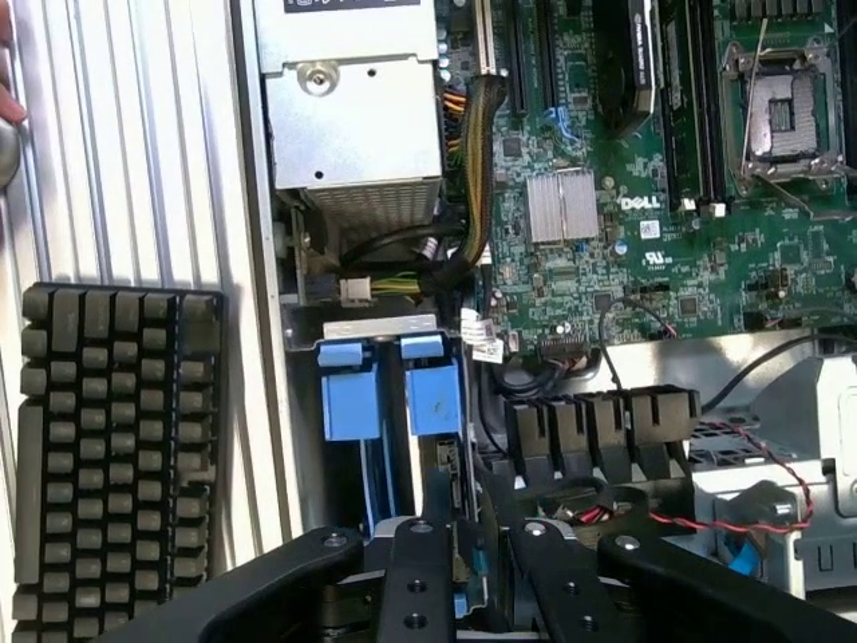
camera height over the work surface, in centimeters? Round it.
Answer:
It's 37 cm up.
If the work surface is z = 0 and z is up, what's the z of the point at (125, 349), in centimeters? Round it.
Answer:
Its height is 4 cm.
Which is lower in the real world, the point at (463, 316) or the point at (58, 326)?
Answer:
The point at (58, 326) is lower.
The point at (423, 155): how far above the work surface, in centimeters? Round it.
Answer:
Its height is 17 cm.
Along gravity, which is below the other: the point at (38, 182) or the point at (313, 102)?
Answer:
It's the point at (38, 182).
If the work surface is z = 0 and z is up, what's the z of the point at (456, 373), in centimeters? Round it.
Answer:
It's 15 cm up.
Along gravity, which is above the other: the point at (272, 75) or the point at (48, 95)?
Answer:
The point at (272, 75) is higher.
